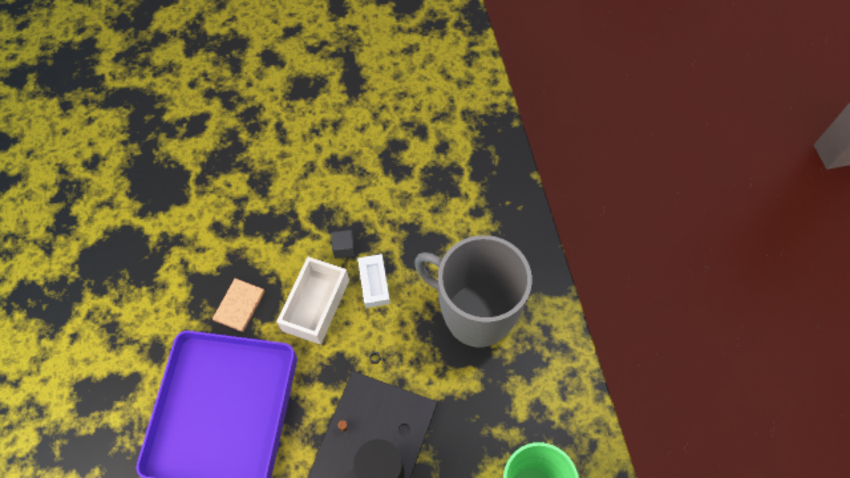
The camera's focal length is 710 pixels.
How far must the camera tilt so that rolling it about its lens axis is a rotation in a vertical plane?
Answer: approx. 64 deg
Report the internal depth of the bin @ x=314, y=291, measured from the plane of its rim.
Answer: approx. 0.03m
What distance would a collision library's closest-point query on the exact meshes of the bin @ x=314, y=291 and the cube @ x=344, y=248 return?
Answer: approx. 0.02m
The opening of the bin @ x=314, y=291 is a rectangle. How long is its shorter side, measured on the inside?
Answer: approx. 0.04m
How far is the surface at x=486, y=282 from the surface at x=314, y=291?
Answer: approx. 0.21m
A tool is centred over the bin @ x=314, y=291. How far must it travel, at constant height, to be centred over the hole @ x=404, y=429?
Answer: approx. 0.19m
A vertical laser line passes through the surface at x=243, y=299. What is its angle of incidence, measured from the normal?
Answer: approx. 0 deg
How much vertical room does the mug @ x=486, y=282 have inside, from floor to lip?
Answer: approx. 0.11m
